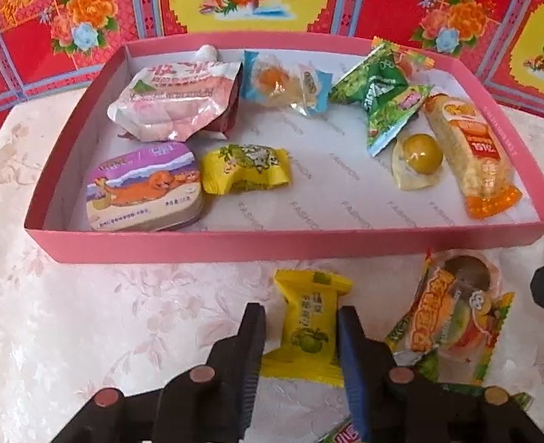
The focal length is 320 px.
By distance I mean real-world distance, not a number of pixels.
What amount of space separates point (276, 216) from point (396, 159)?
0.077m

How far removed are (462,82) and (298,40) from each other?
140 millimetres

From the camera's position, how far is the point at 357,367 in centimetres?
8.0

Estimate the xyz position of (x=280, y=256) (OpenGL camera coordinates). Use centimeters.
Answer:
(0.4, -1.5, -13.5)

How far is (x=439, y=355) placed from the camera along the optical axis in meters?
0.099

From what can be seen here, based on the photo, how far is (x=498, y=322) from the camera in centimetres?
10.3

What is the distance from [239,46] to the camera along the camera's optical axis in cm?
21.4

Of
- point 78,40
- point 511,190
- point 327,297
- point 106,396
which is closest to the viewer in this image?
point 106,396

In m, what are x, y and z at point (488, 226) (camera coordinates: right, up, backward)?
(0.099, -0.002, -0.122)

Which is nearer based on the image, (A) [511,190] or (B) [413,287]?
(B) [413,287]

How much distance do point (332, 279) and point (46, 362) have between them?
0.136m

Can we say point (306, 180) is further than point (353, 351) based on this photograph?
Yes

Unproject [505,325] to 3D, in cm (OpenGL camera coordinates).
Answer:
(11.9, -5.3, -12.4)

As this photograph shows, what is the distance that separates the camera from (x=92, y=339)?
11.7 centimetres

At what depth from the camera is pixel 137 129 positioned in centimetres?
15.2

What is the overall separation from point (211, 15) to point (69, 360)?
22.9 cm

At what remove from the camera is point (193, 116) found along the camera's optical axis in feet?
0.499

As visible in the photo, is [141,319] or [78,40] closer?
[141,319]

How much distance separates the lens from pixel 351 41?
0.212m

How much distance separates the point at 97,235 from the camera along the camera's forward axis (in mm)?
110

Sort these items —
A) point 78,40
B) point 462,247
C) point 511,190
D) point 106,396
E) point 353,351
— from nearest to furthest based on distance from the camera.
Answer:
point 106,396 → point 353,351 → point 462,247 → point 511,190 → point 78,40

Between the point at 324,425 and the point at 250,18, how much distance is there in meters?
0.248

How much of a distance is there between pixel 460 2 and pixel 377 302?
9.23 inches
